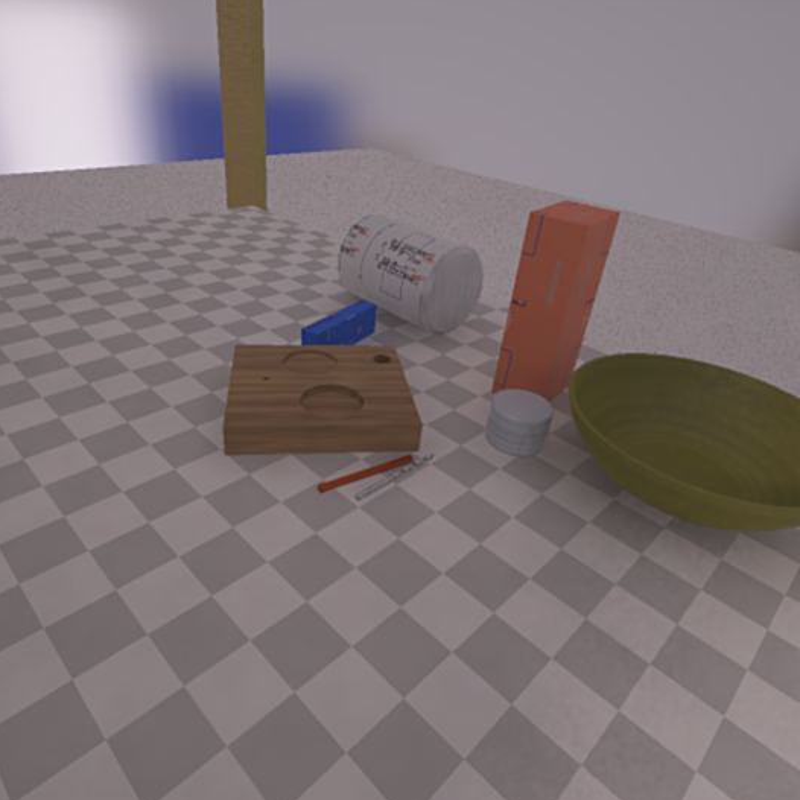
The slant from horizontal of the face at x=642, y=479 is 64 degrees.
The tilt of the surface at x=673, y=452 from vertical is 90 degrees.
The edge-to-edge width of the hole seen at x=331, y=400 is 4 centimetres.
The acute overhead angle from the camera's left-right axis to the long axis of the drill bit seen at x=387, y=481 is 45 degrees.
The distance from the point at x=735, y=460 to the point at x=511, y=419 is 14 centimetres.
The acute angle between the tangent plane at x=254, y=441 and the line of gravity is 0 degrees.
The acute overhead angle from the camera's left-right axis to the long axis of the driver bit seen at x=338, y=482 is 34 degrees.
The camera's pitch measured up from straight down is 58 degrees.
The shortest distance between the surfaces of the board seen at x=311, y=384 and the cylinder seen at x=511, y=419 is 4 centimetres.
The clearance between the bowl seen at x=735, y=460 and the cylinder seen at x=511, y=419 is 1 centimetre.
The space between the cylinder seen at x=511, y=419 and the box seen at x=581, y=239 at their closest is 2 centimetres.
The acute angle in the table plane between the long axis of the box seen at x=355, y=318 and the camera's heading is 29 degrees.
